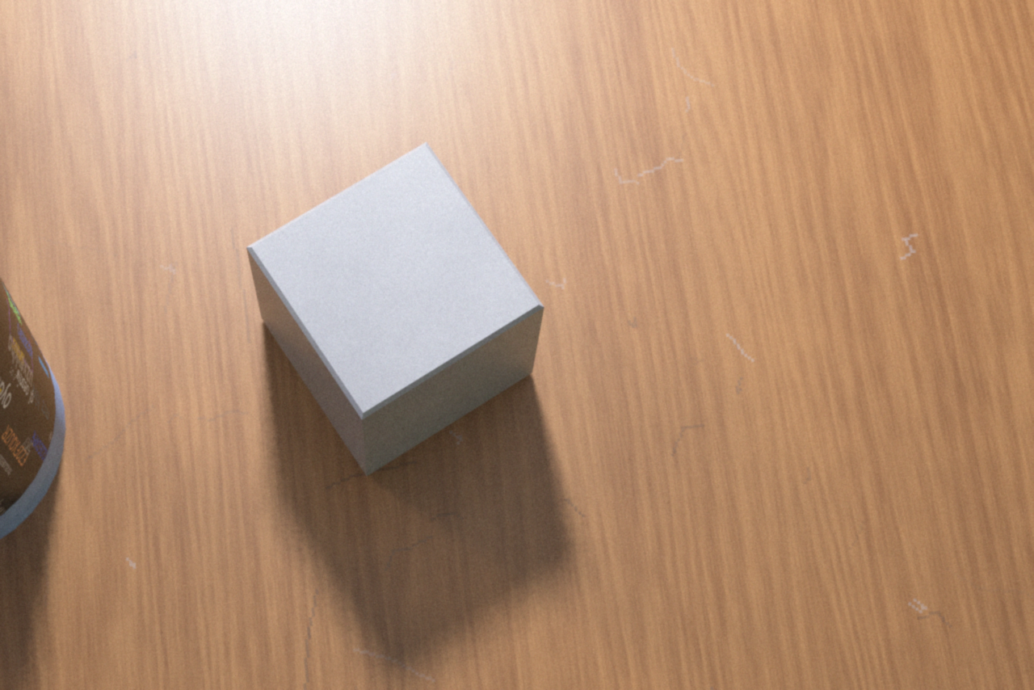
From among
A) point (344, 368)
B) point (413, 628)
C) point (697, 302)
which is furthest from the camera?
point (697, 302)

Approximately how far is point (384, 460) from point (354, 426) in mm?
29

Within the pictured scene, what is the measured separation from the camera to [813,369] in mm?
507

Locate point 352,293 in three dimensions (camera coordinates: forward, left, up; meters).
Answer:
(0.454, 0.038, 0.012)

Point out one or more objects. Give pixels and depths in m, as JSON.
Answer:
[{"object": "block", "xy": [397, 307], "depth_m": 0.453}]

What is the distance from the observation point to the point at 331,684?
47.4 cm

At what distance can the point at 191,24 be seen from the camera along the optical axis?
53.1 centimetres

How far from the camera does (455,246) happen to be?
0.46 meters

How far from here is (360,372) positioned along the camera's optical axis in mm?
448

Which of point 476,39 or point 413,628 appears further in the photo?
point 476,39

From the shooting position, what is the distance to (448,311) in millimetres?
454

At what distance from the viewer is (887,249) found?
1.704ft

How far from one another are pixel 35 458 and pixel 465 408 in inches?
4.17

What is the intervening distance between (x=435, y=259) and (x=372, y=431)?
4.3 centimetres

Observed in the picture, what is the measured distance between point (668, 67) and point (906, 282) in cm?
8.7

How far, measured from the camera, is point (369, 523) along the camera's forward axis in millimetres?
488

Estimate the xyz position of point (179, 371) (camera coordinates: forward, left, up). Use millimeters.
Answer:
(498, 86, -7)

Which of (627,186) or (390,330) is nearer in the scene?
(390,330)
